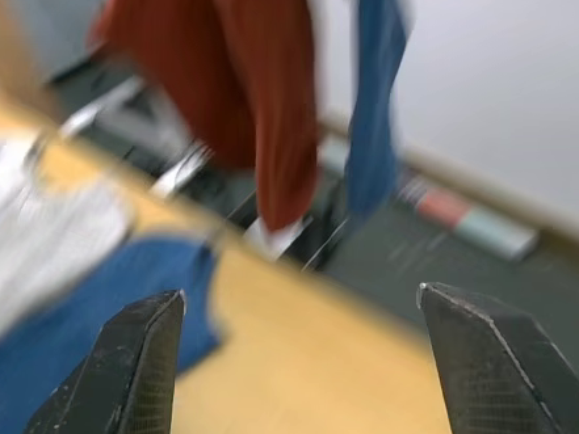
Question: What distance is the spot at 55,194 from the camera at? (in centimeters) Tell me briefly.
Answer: Roughly 35.3 centimeters.

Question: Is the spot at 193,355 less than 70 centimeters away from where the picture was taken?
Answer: yes

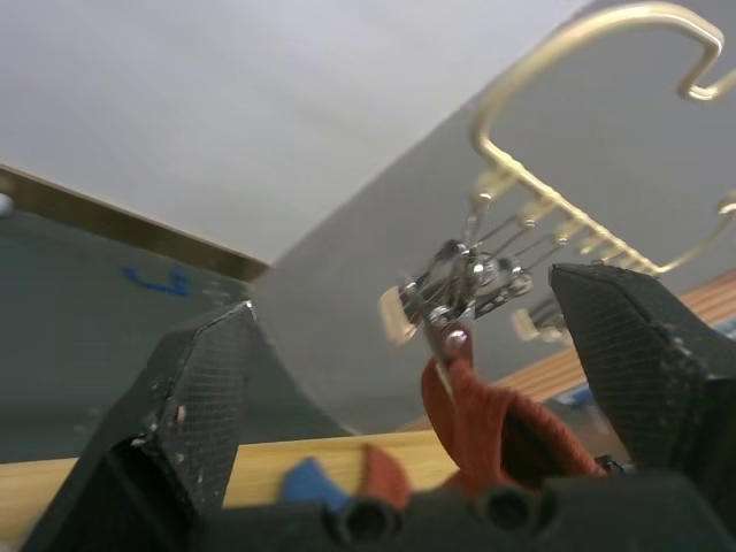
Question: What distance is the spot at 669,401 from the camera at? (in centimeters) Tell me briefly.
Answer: Roughly 6.7 centimeters.

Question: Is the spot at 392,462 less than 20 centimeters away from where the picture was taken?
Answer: no

